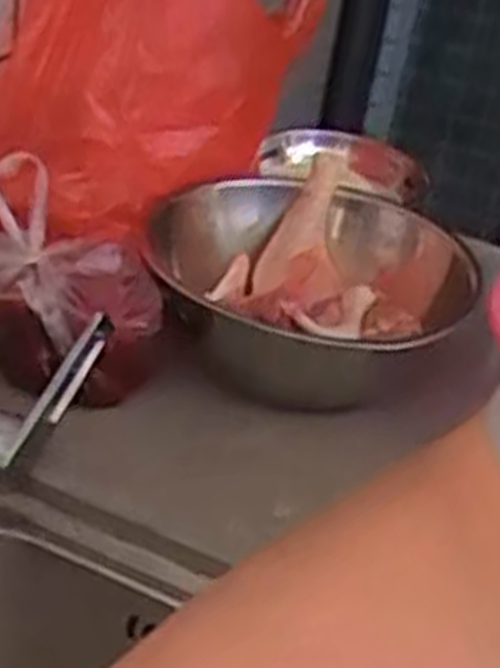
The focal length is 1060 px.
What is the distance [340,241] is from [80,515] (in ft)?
0.947

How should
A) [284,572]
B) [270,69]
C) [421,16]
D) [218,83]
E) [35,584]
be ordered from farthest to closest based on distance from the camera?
[421,16], [270,69], [218,83], [35,584], [284,572]

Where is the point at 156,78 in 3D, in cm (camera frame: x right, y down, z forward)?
(-6.2, -16.8, 71.6)

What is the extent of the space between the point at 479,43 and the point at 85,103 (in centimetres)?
129.6

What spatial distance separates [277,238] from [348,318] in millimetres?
96

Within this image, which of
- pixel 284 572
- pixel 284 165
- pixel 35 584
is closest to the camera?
pixel 284 572

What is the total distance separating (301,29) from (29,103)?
285 millimetres

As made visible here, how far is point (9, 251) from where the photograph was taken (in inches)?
26.20

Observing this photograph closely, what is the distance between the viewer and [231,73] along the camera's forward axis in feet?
2.485

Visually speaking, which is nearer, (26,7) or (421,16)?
(26,7)

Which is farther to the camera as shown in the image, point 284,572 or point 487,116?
point 487,116

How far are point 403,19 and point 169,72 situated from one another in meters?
1.250

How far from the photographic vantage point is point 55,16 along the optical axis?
2.376ft

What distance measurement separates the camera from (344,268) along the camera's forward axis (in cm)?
79.0

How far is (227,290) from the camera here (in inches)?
30.23

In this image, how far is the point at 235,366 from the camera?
2.363 feet

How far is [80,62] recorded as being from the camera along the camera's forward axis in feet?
2.354

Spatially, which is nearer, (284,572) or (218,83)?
(284,572)

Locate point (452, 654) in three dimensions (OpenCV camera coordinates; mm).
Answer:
(61, 96, 318)

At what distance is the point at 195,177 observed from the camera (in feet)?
2.566

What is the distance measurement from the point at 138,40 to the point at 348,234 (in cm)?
19.8

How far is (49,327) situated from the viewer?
660mm

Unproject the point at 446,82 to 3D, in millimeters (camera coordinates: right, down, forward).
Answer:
(339, -435, 1917)
